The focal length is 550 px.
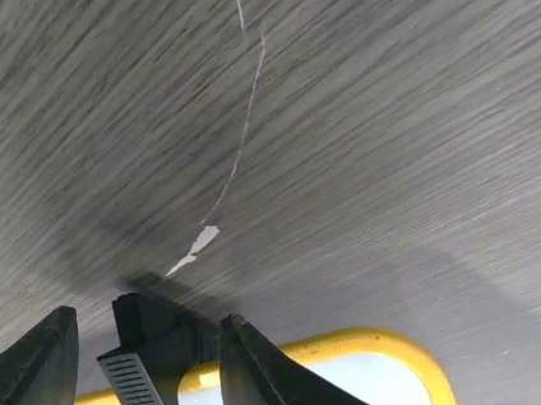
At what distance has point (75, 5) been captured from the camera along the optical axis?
7.6cm

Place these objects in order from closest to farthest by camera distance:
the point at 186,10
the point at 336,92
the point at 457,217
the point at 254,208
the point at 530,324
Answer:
the point at 186,10, the point at 336,92, the point at 254,208, the point at 457,217, the point at 530,324

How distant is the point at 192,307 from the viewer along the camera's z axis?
0.561ft

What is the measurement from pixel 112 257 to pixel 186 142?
4.7 cm

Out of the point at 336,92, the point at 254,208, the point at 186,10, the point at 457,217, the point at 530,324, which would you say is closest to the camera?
the point at 186,10

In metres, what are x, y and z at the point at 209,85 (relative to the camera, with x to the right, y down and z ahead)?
(-0.011, -0.020, 0.095)

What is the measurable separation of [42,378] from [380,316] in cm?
13.8

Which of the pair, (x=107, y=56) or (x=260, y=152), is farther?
(x=260, y=152)

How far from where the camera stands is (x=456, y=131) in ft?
0.40

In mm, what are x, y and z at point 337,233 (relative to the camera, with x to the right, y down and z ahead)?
(16, 8, 147)

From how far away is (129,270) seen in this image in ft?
0.47

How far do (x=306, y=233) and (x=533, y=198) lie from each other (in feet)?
0.18

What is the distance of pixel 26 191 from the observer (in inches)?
4.23

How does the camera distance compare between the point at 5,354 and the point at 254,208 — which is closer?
the point at 5,354

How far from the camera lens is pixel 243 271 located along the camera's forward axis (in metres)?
0.16

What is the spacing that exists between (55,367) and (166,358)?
1.93 inches

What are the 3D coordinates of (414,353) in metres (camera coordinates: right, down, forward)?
(0.036, 0.039, 0.148)

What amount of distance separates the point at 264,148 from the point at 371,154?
2.4cm

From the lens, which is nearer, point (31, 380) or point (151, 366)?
point (31, 380)

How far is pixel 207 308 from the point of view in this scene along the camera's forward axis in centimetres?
17.3

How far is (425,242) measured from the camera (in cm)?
16.1

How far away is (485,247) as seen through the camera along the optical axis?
17.0 centimetres

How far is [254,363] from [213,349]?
8.1 centimetres
